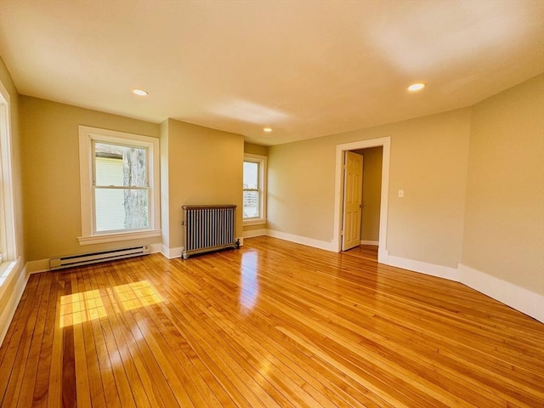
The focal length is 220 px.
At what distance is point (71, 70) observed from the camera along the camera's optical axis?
2.25 meters

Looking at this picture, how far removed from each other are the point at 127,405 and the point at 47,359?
33.6 inches

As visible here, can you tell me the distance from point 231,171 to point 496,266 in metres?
4.25

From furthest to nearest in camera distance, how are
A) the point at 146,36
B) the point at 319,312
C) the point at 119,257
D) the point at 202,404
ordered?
1. the point at 119,257
2. the point at 319,312
3. the point at 146,36
4. the point at 202,404

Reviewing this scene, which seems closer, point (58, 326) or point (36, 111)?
point (58, 326)

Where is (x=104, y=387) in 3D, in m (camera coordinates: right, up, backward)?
(-1.02, -1.12, -1.38)

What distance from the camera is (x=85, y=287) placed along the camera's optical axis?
107 inches

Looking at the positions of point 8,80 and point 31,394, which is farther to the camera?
point 8,80

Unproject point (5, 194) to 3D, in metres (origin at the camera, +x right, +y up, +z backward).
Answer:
(-2.69, 0.10, -2.26)

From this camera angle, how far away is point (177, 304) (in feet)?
7.81

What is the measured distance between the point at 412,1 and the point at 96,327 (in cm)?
339

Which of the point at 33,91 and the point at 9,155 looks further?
the point at 33,91

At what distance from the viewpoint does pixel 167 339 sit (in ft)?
6.01

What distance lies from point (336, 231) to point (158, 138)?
3.82 metres

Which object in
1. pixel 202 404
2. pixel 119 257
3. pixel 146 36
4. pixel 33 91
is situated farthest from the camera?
pixel 119 257

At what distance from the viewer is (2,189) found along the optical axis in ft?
7.37

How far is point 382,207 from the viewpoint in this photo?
388cm

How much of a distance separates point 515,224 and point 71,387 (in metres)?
4.09

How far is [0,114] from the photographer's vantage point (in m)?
2.25

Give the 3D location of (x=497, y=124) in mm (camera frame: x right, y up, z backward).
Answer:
(2637, 929, -2619)

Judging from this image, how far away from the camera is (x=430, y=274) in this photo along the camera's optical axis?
11.0ft

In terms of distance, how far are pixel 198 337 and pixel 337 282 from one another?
190 cm

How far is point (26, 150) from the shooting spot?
9.78ft
